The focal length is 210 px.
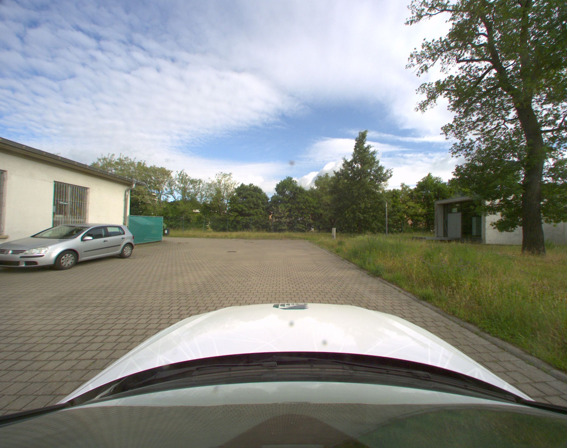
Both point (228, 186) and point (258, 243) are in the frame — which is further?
point (228, 186)

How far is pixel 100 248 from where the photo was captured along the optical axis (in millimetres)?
8021

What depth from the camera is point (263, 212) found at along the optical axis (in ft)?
136

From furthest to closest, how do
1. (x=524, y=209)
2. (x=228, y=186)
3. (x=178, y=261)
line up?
(x=228, y=186), (x=524, y=209), (x=178, y=261)

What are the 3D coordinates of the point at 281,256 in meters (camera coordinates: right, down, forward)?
(-0.31, 1.70, 10.86)

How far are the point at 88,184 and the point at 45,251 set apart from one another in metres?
5.56

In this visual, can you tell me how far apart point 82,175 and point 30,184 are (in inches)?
88.8

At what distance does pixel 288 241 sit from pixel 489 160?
1513 centimetres

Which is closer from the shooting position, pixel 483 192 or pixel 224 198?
pixel 483 192

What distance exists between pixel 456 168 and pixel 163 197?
146ft

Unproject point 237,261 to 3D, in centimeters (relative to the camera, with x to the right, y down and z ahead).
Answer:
(-217, 163, 911)

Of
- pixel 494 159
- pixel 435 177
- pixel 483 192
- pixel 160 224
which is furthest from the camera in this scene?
pixel 435 177

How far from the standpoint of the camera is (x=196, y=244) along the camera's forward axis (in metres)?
16.1

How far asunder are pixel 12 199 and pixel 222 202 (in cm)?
3414

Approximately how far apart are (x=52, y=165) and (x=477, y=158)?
1999cm

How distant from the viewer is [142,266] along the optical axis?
7.59 metres

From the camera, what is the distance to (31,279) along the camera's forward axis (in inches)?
218

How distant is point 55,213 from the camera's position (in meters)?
9.12

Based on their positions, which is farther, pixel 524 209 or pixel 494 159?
pixel 494 159

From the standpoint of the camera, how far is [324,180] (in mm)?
39864

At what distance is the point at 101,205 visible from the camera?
11.4 meters

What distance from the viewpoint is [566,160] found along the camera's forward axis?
11.2 meters

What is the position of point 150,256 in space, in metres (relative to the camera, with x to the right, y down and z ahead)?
(-6.53, 1.59, 10.10)
